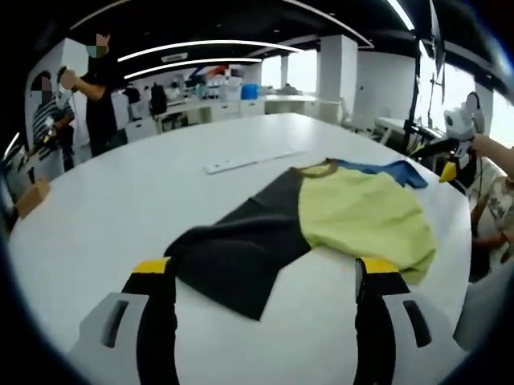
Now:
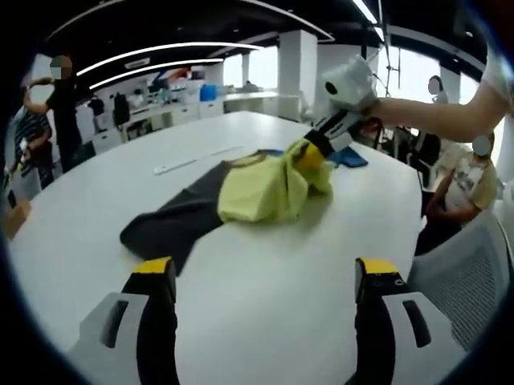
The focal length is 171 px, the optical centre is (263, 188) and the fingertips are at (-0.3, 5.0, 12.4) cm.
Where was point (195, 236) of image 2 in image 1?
[277, 265]
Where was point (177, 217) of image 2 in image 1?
[246, 237]
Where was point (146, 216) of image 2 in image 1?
[203, 231]
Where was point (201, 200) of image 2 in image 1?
[277, 216]
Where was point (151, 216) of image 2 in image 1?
[210, 232]
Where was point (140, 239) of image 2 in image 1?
[198, 266]
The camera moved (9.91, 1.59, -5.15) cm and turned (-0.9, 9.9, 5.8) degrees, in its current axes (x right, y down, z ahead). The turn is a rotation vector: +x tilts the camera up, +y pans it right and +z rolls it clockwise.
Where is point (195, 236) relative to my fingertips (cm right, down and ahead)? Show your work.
Match in image 1: (277, 265)
Lens distortion: too large to triangulate
Depth by eye ≈ 24.2 cm
Right of the camera ≈ -10.6 cm
Down from the camera ≈ 7.4 cm
From the fingertips = (right, down, depth) - fingertips = (-10.6, 7.4, 24.2) - (-0.3, 5.0, 12.4) = (-10.3, 2.4, 11.8) cm
Between the fingers? no
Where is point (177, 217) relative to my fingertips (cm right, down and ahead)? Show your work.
Match in image 1: (246, 237)
Lens distortion: too large to triangulate
Depth by eye ≈ 26.6 cm
Right of the camera ≈ -15.1 cm
Down from the camera ≈ 5.0 cm
From the fingertips = (right, down, depth) - fingertips = (-15.1, 5.0, 26.6) - (-0.3, 5.0, 12.4) = (-14.8, 0.0, 14.2) cm
Between the fingers? no
